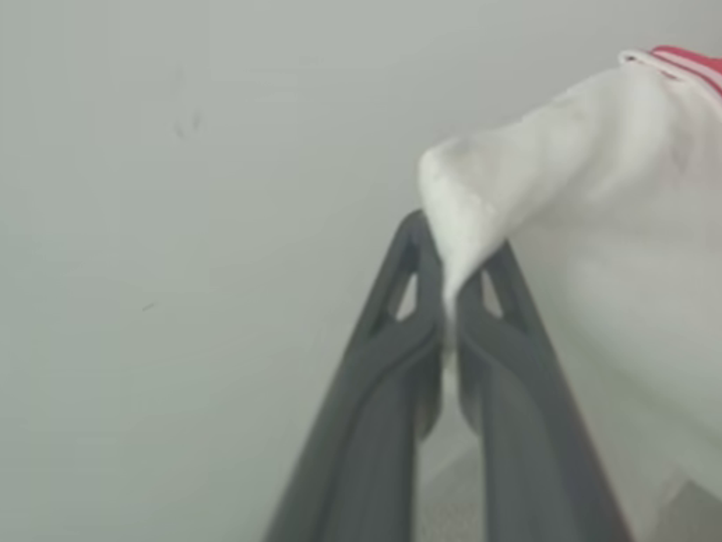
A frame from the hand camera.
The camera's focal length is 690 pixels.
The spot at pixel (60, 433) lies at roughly 57.2 centimeters from the camera.
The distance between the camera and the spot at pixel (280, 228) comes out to 52.1 centimeters.
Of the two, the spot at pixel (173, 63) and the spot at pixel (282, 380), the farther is the spot at pixel (282, 380).
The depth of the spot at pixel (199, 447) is 60.8 centimeters.
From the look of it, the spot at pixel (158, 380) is 56.7 centimeters from the camera.
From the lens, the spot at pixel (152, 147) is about 47.2 centimeters away.
